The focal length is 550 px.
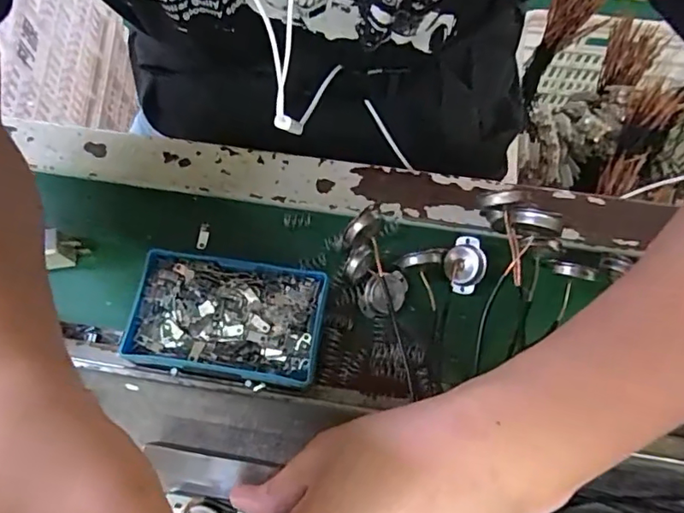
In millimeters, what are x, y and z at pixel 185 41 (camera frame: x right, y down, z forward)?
(-93, -128, 323)

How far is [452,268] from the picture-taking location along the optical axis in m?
0.355

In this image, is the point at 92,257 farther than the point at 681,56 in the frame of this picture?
No

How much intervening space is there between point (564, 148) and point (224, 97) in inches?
27.27

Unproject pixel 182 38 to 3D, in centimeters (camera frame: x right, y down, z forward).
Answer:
(-9.5, -12.9, 32.0)

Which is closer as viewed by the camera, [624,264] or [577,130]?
[624,264]

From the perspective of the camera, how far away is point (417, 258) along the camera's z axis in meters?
0.334

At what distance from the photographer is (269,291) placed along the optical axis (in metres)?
0.340

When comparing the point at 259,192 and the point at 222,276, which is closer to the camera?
the point at 222,276

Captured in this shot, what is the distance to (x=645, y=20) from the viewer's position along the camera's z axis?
897mm

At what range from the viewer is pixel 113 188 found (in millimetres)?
375

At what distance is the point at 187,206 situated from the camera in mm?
373

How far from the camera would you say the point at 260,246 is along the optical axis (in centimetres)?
36.2

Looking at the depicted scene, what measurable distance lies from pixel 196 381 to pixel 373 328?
11.2 cm

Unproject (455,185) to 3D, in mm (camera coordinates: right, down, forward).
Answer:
(77, -49, 378)

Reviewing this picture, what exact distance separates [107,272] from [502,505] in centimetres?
27.8

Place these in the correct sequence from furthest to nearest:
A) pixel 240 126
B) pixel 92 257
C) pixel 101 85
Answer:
pixel 101 85 → pixel 240 126 → pixel 92 257

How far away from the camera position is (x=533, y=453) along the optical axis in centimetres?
19.9

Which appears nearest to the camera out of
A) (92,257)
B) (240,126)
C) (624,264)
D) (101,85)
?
(624,264)

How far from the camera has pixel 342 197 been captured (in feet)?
1.231

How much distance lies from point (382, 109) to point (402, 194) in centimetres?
6.2

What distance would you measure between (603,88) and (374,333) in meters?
0.774

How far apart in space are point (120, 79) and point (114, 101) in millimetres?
47
